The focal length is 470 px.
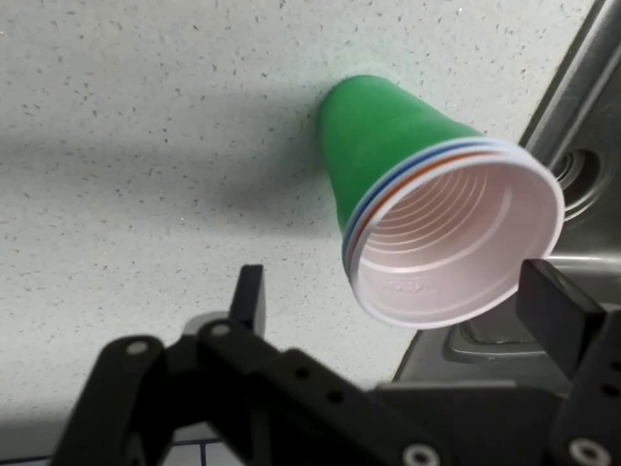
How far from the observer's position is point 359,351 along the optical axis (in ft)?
1.503

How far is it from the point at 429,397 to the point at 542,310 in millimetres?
71

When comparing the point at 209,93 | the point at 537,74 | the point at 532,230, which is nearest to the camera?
the point at 532,230

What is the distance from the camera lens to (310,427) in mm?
81

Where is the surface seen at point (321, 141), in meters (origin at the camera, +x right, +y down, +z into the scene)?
(0.007, -0.054, 0.279)

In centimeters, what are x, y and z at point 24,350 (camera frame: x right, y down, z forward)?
(-22.4, 9.2, 36.8)

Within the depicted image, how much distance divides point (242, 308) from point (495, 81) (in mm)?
246

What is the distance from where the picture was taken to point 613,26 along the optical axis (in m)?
0.291

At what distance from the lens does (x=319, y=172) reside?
1.036ft

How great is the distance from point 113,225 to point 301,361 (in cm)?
25.1

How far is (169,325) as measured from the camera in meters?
0.385

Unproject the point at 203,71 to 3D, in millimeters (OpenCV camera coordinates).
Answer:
(-58, -88, 256)

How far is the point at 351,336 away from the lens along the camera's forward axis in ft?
1.443

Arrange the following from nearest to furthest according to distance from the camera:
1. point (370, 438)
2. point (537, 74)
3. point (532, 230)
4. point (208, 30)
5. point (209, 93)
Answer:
point (370, 438)
point (532, 230)
point (208, 30)
point (209, 93)
point (537, 74)

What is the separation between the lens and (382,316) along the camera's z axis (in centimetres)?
21.5

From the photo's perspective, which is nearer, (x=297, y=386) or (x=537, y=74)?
(x=297, y=386)

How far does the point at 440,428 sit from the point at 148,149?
0.242m

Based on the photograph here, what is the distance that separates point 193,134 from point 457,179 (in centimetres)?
15.2

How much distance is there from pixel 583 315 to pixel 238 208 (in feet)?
0.763

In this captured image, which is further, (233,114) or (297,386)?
(233,114)

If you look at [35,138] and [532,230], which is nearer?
[532,230]

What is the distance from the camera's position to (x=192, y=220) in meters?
0.320

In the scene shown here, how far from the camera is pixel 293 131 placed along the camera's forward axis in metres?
0.291
